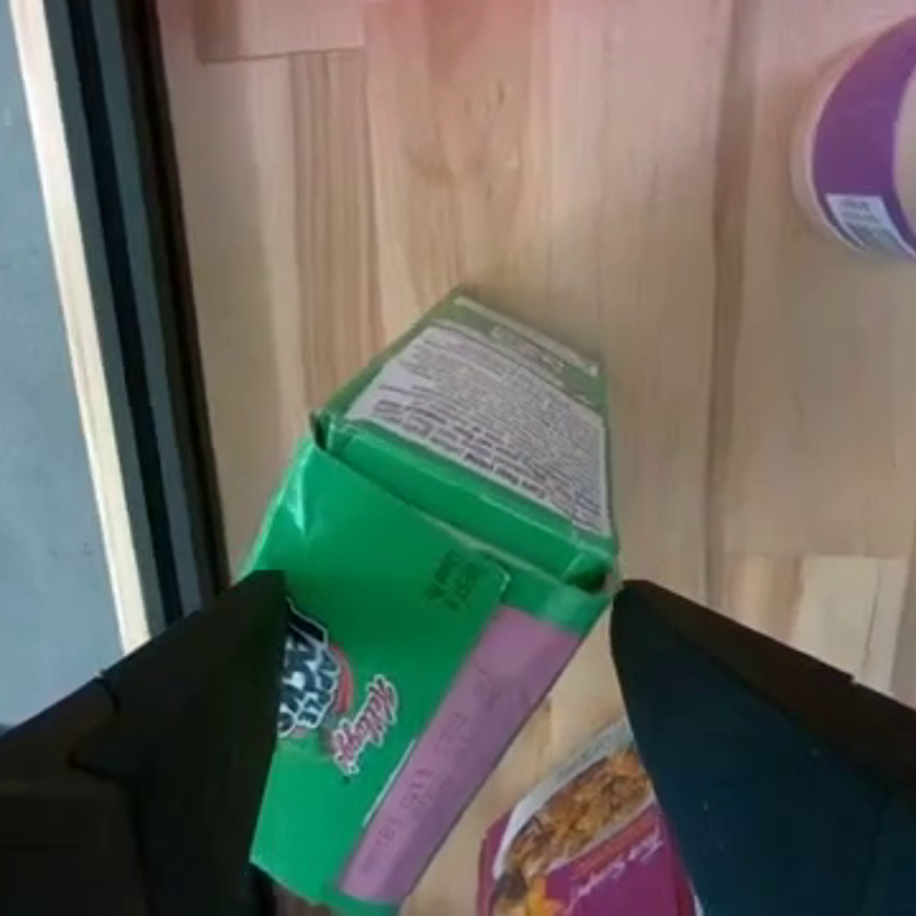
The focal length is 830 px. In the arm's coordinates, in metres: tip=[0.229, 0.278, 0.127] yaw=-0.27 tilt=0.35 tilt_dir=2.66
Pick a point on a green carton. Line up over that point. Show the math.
Green carton: pixel (438, 538)
Spot straight below the gripper: (452, 610)
Error right in the image ≈ -0.001 m
Error up in the image ≈ 0.013 m
Image right, in the arm's axes = (cos(yaw), sin(yaw)) = (cos(-0.27), sin(-0.27)) = (0.964, -0.267)
Image up, in the arm's axes = (-sin(yaw), cos(yaw)) = (0.267, 0.964)
Move = error right × image right + error up × image up = -0.001 × (0.964, -0.267) + 0.013 × (0.267, 0.964) = (0.003, 0.013) m
Goal = tip + move = (0.229, 0.278) + (0.003, 0.013) = (0.232, 0.291) m
Distance to move = √(0.003² + 0.013²) = 0.013 m
Lined up already (within 0.02 m)? 0.013 < 0.02, so yes
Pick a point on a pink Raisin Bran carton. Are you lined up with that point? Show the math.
Pink Raisin Bran carton: pixel (581, 861)
Spot straight below the gripper: (452, 610)
Error right in the image ≈ 0.015 m
Error up in the image ≈ -0.100 m
Image right, in the arm's axes = (cos(yaw), sin(yaw)) = (cos(-0.27), sin(-0.27)) = (0.964, -0.267)
Image up, in the arm's axes = (-sin(yaw), cos(yaw)) = (0.267, 0.964)
Move = error right × image right + error up × image up = 0.015 × (0.964, -0.267) + (-0.100) × (0.267, 0.964) = (-0.012, -0.100) m
Goal = tip + move = (0.229, 0.278) + (-0.012, -0.100) = (0.217, 0.178) m
Distance to move = √((-0.012)² + (-0.100)²) = 0.101 m
Lined up (within 0.02 m)? 0.101 ≥ 0.02, so no
